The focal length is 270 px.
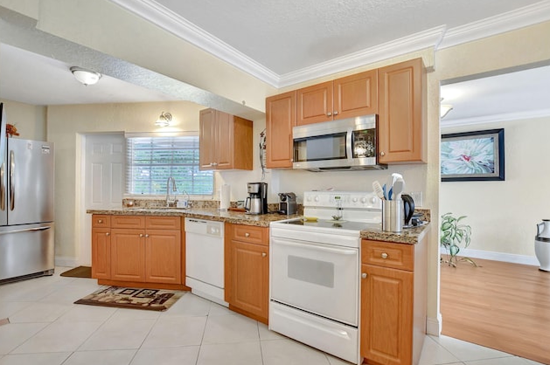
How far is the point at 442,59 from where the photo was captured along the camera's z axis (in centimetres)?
229

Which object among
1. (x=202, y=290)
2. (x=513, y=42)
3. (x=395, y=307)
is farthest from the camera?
(x=202, y=290)

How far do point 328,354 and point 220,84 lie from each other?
7.95 ft

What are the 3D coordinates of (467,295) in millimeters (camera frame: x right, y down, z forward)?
(2183, 1286, 3094)

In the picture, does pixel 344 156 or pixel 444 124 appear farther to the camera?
pixel 444 124

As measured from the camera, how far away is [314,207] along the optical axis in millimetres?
2679

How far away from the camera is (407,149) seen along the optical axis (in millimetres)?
2138

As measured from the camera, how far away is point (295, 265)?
2.17 m

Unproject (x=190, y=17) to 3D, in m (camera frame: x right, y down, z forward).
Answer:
(-0.63, -1.23, 2.02)

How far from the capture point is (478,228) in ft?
15.6

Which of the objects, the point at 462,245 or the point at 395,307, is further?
the point at 462,245

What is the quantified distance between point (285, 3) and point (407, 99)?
1.15 meters

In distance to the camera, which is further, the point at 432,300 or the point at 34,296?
the point at 34,296

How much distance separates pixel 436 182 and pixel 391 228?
2.66 feet

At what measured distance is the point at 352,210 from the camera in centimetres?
246

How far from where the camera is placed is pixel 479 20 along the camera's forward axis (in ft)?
6.70

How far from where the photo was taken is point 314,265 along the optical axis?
6.73 feet

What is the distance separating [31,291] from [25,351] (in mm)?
1556

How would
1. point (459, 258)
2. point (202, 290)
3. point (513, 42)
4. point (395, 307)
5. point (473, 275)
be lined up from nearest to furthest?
1. point (395, 307)
2. point (513, 42)
3. point (202, 290)
4. point (473, 275)
5. point (459, 258)

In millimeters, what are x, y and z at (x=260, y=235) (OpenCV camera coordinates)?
(-131, 464, 2386)

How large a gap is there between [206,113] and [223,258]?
194 cm

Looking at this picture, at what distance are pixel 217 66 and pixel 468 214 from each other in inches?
193

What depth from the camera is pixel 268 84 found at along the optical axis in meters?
3.08
